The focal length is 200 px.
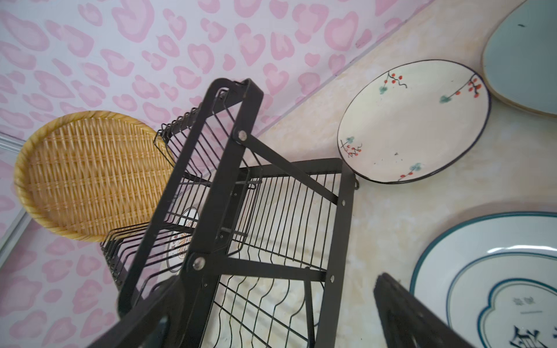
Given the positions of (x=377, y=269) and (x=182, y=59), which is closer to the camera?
(x=377, y=269)

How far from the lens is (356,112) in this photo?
0.368m

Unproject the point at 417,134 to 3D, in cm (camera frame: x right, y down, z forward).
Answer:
(21.1, -5.7, 29.2)

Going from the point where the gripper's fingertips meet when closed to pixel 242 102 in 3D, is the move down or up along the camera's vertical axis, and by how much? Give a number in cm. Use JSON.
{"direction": "up", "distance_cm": 10.8}

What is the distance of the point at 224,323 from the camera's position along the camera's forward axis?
0.416 meters

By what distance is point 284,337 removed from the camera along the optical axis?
1.043 feet

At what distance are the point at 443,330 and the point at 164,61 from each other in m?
0.590

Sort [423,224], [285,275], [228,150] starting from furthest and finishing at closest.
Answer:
[423,224] → [285,275] → [228,150]

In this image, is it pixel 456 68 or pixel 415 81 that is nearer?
pixel 456 68

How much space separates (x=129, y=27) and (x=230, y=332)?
62.7cm

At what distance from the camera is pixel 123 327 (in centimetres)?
6.6

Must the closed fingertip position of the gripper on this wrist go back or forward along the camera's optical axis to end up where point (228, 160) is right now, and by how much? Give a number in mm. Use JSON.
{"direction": "forward", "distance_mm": 60}

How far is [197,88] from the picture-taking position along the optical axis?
1.694ft

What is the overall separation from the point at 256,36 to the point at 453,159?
1.370 ft

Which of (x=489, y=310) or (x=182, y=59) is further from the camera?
(x=182, y=59)

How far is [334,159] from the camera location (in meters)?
0.304

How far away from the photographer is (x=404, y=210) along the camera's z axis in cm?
27.2

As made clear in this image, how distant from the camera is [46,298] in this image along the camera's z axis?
562 millimetres

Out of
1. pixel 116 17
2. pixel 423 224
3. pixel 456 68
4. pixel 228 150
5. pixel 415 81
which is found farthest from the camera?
pixel 116 17

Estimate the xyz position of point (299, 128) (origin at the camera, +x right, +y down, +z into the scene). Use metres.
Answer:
(0.057, -0.110, 0.488)

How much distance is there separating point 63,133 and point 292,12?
0.439 m

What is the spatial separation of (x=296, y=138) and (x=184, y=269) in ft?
1.301

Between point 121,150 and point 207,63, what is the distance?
0.272 m

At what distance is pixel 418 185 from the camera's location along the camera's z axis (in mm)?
271

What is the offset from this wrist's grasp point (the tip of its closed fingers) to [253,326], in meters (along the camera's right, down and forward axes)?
(-0.044, 0.215, 0.270)

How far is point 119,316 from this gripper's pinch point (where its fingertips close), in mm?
203

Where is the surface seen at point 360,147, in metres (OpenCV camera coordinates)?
(0.146, -0.045, 0.342)
